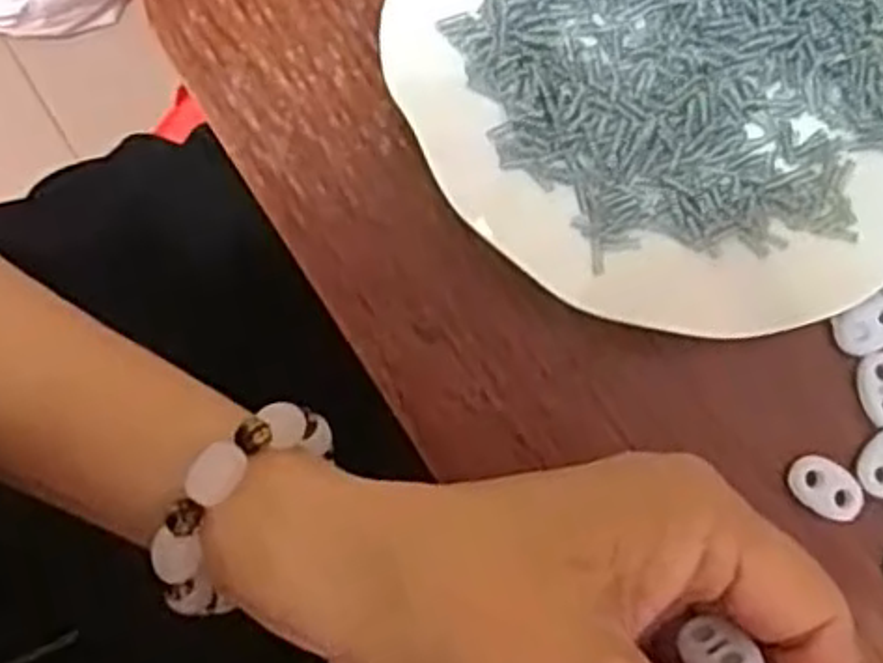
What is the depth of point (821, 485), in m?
0.32
